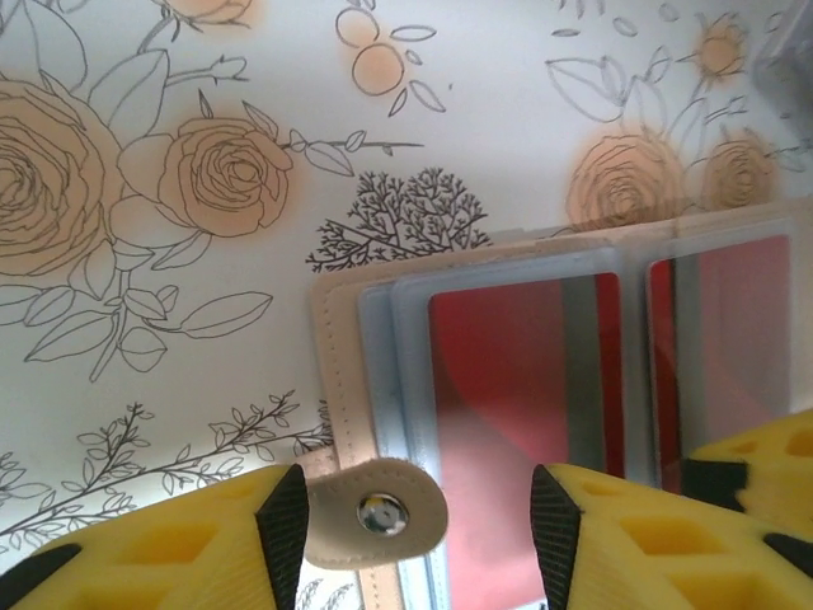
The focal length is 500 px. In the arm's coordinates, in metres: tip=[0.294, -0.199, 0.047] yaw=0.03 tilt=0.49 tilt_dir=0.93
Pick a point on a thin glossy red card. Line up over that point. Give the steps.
Thin glossy red card: pixel (526, 355)
Going straight down, the gripper lands at: (403, 465)
Gap right in the image ≈ 0.036 m
Gap up in the image ≈ 0.019 m
Image right, in the arm's axes = (cos(yaw), sin(yaw)) = (cos(0.03), sin(0.03)) = (1.000, 0.030)
Image up, in the arm's axes = (-sin(yaw), cos(yaw)) = (-0.030, 1.000)
Move = gap right * image right + gap up * image up = 0.036 * (1.000, 0.030) + 0.019 * (-0.030, 1.000) = (0.035, 0.020) m
Target = tip + move = (0.294, -0.199) + (0.035, 0.020) = (0.329, -0.179) m
Length of the move = sqrt(0.035^2 + 0.020^2) = 0.040 m
Lined up before moving (within 0.02 m)? 0.040 >= 0.02, so no
